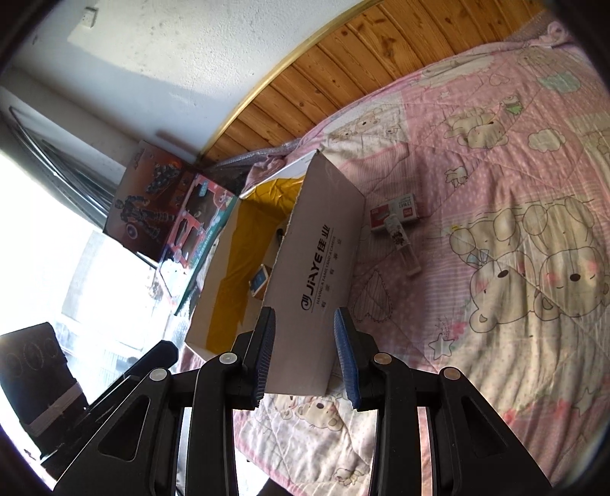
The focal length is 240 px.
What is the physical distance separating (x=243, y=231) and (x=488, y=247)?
1.372 feet

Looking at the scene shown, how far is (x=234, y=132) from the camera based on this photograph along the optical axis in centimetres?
72.2

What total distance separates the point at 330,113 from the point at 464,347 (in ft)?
2.107

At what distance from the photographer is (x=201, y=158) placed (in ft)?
2.876

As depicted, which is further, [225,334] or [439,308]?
[225,334]

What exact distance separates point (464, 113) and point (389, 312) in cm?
34.9

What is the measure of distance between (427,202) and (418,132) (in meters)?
0.159

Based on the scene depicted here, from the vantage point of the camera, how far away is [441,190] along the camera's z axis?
0.866 ft

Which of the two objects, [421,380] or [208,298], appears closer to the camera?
[421,380]

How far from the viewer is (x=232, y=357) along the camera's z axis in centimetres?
7.7

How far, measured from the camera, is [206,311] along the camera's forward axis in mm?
390

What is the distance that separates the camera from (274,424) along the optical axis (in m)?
0.281

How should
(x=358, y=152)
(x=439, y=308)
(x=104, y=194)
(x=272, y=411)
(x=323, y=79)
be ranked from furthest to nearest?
(x=104, y=194) > (x=323, y=79) > (x=358, y=152) > (x=272, y=411) > (x=439, y=308)

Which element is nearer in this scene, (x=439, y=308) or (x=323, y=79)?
(x=439, y=308)

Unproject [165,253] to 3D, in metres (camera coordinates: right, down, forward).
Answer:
(-0.582, 0.002, 0.887)

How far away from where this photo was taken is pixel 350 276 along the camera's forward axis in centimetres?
31.3

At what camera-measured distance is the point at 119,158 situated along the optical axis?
0.752 meters

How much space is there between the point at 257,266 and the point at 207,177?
0.546 metres

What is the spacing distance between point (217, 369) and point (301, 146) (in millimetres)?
728

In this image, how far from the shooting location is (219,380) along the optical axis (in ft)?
0.214

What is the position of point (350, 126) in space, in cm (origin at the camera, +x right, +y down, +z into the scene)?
(12.3, -31.6, 51.9)

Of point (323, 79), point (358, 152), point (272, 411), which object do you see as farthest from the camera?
point (323, 79)

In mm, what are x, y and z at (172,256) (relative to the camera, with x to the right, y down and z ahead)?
(-526, 13, 856)
